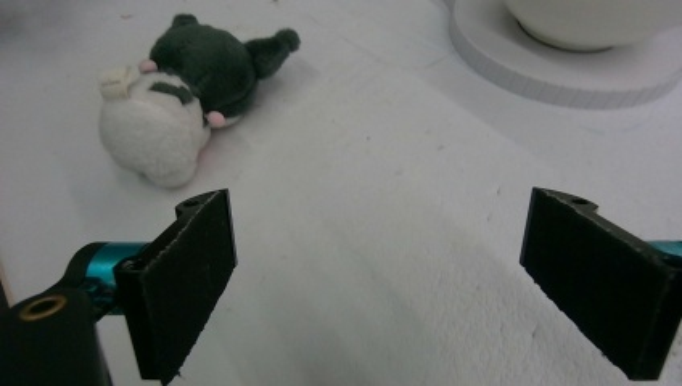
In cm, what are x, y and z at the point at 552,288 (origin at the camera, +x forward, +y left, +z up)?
(8.9, -5.4, -2.5)

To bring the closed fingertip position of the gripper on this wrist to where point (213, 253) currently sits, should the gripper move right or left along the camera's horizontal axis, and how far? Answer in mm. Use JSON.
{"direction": "left", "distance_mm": 41}

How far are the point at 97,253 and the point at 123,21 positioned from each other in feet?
1.064

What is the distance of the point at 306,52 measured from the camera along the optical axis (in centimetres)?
27.3

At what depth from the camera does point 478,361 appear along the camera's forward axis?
0.474 ft

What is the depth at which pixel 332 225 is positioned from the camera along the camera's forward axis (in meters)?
0.184

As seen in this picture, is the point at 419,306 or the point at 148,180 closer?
the point at 419,306

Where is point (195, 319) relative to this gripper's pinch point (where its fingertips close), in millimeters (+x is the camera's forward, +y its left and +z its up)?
(-34, 41, -22)

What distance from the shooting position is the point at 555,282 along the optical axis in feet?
0.288

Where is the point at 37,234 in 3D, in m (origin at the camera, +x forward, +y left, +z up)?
(0.187, 0.163, -0.022)

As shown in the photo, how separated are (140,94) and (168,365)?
5.67 inches

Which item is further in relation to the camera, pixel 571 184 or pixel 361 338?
pixel 571 184

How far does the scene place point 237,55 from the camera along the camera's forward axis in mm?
203

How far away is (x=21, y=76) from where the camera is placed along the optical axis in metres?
0.270

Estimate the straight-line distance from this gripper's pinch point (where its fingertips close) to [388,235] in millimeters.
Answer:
71

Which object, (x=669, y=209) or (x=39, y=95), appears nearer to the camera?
(x=669, y=209)

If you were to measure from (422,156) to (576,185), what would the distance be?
8.6 centimetres

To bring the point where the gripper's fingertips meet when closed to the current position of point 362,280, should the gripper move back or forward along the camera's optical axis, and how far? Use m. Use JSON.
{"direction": "forward", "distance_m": 0.054}

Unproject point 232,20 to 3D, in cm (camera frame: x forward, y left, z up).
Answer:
(30.3, 9.4, 15.0)

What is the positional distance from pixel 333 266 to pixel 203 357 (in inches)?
2.71

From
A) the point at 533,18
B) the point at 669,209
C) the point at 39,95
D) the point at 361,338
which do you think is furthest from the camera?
the point at 39,95

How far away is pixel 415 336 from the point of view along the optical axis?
15.1cm

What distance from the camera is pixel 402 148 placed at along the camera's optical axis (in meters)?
0.213

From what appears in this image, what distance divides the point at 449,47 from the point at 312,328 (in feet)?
0.756

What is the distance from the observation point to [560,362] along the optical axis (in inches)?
5.63

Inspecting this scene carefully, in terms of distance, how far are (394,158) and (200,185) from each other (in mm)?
114

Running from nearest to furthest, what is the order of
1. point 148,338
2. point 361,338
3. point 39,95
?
point 148,338, point 361,338, point 39,95
